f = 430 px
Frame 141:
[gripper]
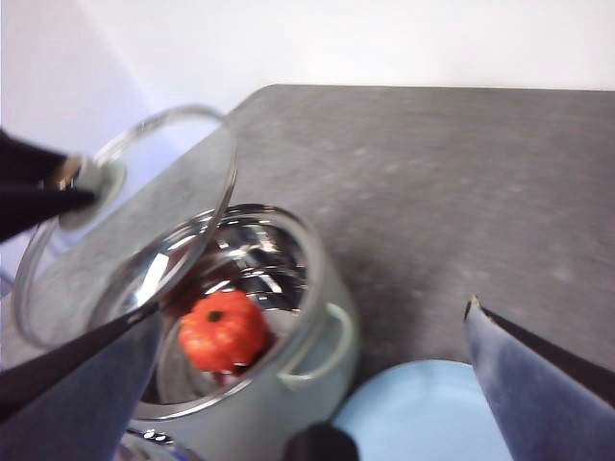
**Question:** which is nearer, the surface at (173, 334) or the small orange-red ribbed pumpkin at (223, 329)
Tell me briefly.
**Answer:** Going with the small orange-red ribbed pumpkin at (223, 329).

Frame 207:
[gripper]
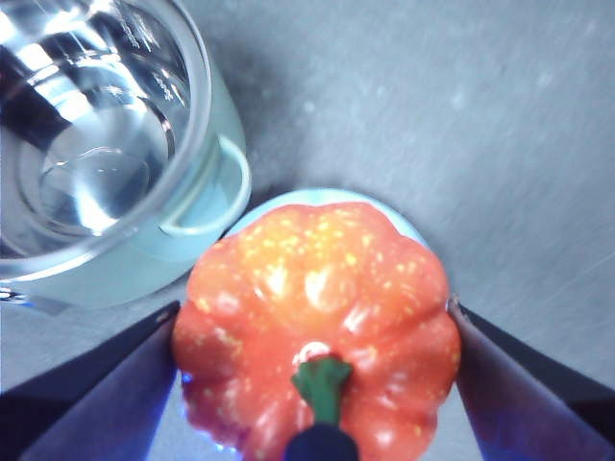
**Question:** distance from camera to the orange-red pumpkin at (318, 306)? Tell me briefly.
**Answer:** Looks like 10.2 cm.

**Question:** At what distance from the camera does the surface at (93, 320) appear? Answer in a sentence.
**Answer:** Its depth is about 38.0 cm.

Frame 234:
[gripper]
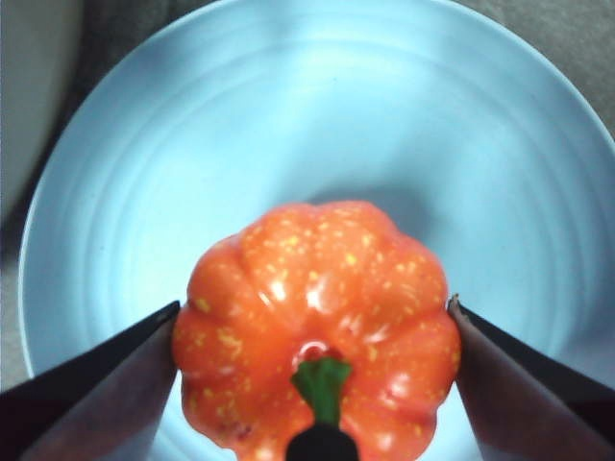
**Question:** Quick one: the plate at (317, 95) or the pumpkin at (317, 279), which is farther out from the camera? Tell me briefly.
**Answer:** The plate, by depth.

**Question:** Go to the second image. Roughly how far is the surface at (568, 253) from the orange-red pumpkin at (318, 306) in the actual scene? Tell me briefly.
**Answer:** Estimated: 35.7 cm.

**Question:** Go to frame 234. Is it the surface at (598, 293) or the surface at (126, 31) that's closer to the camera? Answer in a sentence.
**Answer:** It's the surface at (598, 293).

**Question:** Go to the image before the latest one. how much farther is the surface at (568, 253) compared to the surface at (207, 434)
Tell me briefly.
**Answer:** by 27.7 cm

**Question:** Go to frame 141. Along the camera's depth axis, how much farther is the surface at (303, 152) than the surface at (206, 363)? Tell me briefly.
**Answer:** 38.2 cm behind.

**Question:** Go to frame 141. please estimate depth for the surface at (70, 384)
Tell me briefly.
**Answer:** 8.5 cm.

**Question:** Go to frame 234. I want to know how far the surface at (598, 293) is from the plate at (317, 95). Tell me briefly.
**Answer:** Approximately 12.0 cm.

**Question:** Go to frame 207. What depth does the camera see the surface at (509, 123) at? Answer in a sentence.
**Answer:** The surface at (509, 123) sits about 41.5 cm away.

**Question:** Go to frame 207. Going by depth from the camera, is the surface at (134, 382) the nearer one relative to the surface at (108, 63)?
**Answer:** yes

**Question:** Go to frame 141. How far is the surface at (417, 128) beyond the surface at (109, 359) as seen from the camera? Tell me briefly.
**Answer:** 61.3 cm farther.

